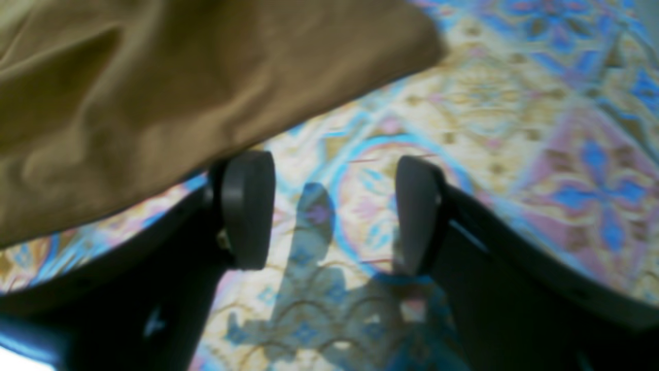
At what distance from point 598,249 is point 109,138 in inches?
11.86

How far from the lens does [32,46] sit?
0.601 ft

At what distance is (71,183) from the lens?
167 millimetres

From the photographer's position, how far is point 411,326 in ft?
0.52

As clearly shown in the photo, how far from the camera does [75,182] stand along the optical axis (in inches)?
6.59

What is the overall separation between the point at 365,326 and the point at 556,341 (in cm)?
12.0

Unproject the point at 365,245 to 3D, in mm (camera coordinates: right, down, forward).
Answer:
(20, 35, 165)

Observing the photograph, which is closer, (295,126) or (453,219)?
(453,219)

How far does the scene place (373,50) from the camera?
0.18 metres

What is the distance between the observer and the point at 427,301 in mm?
160

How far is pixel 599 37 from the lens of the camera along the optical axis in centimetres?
18.8

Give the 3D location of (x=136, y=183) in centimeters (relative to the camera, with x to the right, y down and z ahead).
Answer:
(-11.7, -0.2, 16.9)

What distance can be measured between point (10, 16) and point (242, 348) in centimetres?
26.6

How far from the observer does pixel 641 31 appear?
0.19 m

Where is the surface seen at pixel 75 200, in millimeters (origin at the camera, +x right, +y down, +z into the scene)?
(-152, 9, 166)

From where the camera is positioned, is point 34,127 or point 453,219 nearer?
point 453,219

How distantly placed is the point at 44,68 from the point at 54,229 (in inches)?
4.16

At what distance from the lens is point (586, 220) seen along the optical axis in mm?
168

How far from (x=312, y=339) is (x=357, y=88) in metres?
0.15

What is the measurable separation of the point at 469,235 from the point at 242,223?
0.203 ft

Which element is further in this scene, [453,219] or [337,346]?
[337,346]
